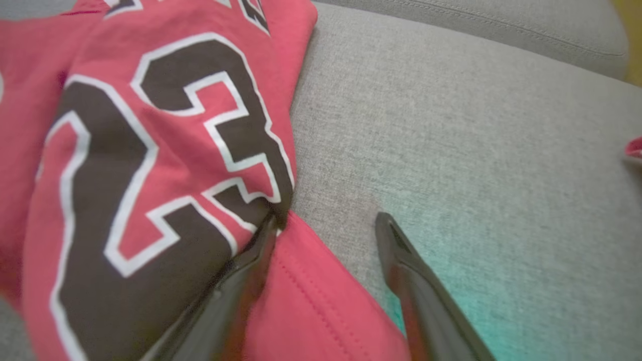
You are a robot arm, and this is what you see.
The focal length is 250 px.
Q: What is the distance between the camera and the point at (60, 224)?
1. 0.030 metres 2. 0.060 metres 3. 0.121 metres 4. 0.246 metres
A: 2
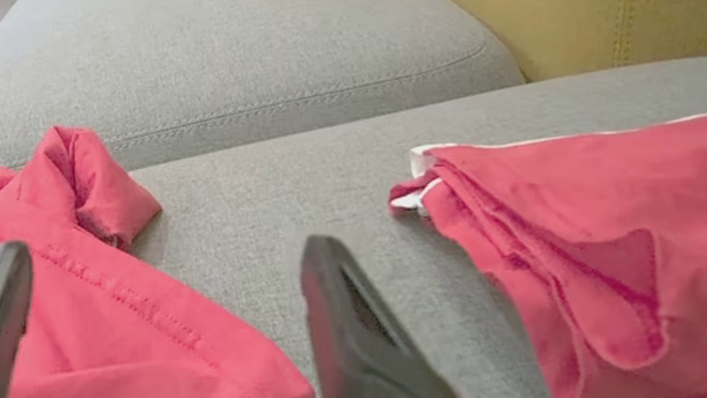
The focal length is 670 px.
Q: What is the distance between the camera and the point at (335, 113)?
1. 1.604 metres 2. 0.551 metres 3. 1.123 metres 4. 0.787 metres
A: 2
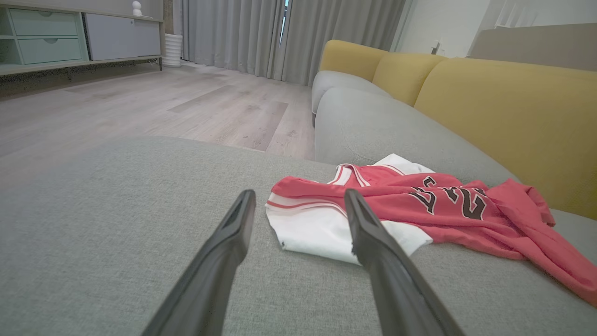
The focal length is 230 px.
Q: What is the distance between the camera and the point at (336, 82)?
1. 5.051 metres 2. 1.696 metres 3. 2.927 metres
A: 2
